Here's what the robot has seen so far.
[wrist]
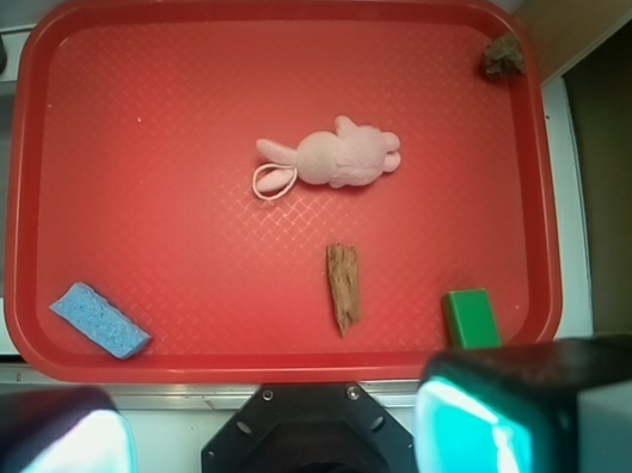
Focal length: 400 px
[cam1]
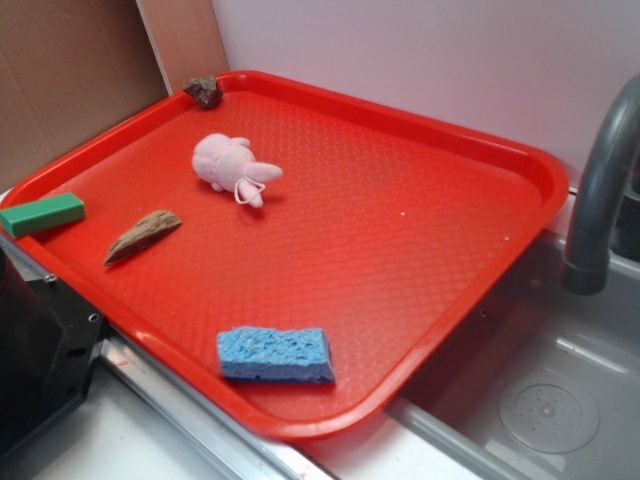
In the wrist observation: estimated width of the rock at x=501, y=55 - 3 centimeters
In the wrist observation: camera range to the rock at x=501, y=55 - 29 centimeters
